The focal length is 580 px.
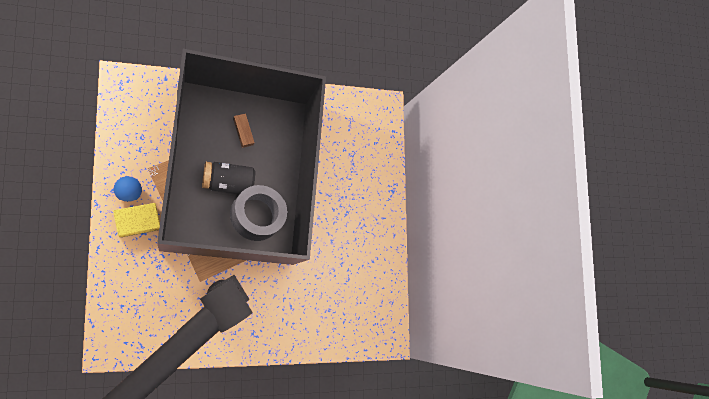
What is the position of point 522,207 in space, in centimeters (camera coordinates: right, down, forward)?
(30.8, 1.6, 107.4)

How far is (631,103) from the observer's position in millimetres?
2519

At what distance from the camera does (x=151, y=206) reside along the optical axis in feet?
4.098

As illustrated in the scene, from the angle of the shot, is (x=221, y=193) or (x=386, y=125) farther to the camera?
(x=386, y=125)

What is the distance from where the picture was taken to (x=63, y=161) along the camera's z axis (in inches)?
71.02

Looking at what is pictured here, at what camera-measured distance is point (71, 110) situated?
1.837 m

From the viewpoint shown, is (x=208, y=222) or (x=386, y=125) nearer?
(x=208, y=222)

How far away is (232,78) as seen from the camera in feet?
4.279

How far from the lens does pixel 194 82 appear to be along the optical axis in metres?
1.344

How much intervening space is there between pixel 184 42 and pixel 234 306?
1.413 metres

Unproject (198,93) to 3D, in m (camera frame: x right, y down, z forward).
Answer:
(-0.359, -0.245, 1.353)

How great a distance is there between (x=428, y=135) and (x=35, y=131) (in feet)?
3.961

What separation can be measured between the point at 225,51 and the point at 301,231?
998mm

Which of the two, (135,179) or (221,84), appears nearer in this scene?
(135,179)

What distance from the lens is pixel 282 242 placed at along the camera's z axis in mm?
1351

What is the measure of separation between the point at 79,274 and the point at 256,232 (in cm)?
83.8

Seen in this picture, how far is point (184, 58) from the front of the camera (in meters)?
1.187
